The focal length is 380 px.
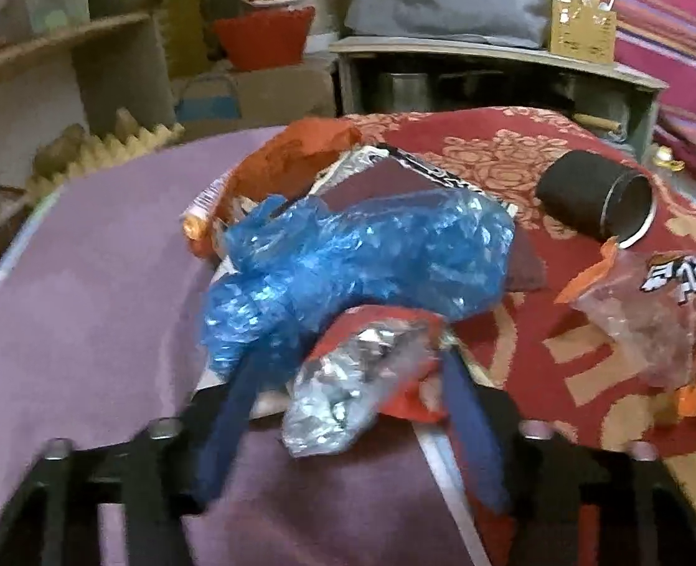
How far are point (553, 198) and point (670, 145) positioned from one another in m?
1.289

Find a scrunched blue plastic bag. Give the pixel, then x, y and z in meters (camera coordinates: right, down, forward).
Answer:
(349, 263), at (0.001, -0.007, 0.127)

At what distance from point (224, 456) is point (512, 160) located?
0.359 meters

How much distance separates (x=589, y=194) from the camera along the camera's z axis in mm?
219

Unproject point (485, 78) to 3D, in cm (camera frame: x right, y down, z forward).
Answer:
(38.2, -56.2, 90.8)

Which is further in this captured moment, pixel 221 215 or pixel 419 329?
pixel 221 215

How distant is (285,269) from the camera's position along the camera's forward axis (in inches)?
4.75

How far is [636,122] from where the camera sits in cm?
66.2

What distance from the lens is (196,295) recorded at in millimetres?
221

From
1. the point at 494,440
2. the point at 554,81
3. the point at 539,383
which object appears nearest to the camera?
the point at 494,440

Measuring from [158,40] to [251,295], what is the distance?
75.3 cm

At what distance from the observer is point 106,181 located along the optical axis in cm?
37.4

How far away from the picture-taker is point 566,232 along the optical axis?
24.5 centimetres

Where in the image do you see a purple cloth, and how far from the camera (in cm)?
[69,331], 20.2 cm

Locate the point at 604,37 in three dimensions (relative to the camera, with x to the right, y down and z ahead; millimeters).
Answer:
(552, -513, 556)

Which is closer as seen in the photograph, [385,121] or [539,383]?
[539,383]

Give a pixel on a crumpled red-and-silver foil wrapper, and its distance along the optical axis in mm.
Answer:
(362, 387), 113 mm

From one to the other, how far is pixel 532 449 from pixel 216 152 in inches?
15.73

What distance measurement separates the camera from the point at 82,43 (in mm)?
543

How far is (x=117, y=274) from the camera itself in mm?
243
